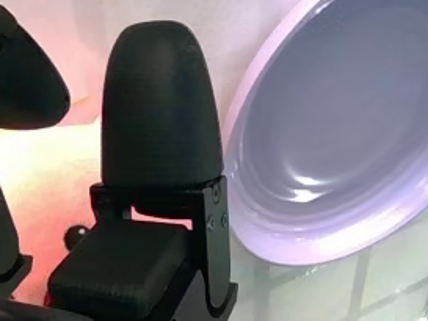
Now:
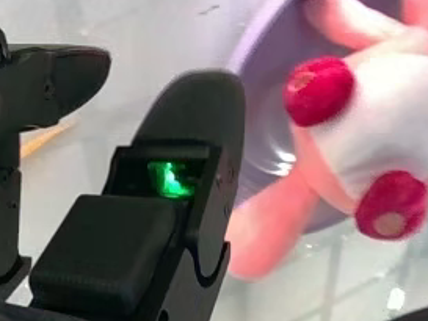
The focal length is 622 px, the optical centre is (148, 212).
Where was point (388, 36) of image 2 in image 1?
moved
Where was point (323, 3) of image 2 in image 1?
moved
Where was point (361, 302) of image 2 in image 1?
[389, 316]
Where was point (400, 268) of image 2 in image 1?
out of view
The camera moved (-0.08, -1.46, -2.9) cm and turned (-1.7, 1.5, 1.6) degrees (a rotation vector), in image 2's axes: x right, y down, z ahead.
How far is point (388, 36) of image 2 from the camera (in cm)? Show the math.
Match in image 1: it moved, so can't triangulate
Depth ≈ 28.5 cm
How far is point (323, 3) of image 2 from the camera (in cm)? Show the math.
Match in image 1: it moved, so can't triangulate
Depth ≈ 30.0 cm
